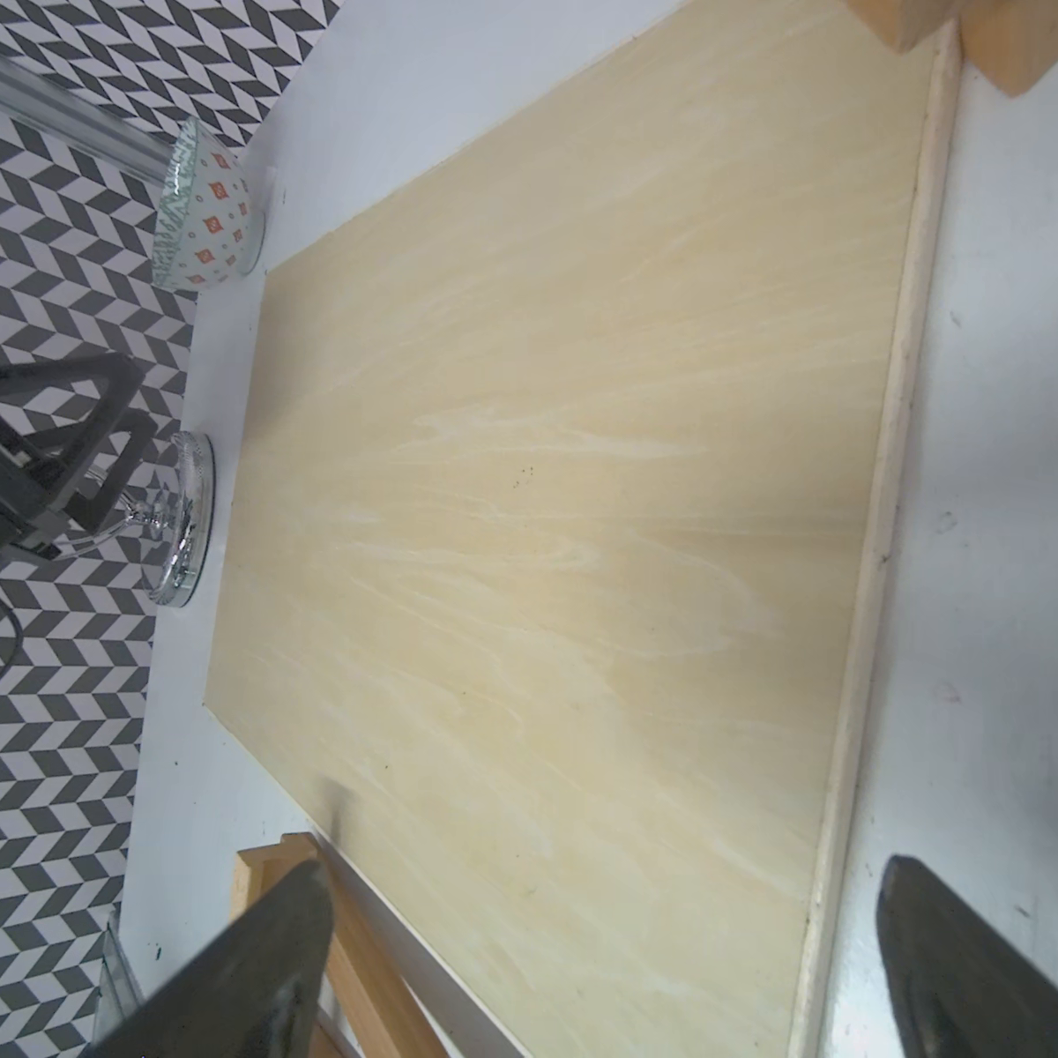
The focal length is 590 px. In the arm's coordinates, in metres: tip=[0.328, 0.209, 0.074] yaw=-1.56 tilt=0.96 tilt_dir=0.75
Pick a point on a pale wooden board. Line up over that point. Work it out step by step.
Pale wooden board: pixel (551, 512)
Spot straight below the gripper: (743, 815)
Offset right in the image ~ -0.064 m
Offset up in the image ~ 0.079 m
Image right, in the arm's axes = (cos(yaw), sin(yaw)) = (cos(-1.56), sin(-1.56)) = (0.011, -1.000)
Image up, in the arm's axes = (-sin(yaw), cos(yaw)) = (1.000, 0.011)
Move = offset right * image right + offset up * image up = -0.064 * (0.011, -1.000) + 0.079 * (1.000, 0.011) = (0.078, 0.065) m
New position = tip + move = (0.328, 0.209) + (0.078, 0.065) = (0.406, 0.274) m
Distance to move = sqrt(0.078**2 + 0.065**2) = 0.102 m
Lined up before moving (within 0.02 m)? 0.102 >= 0.02, so no
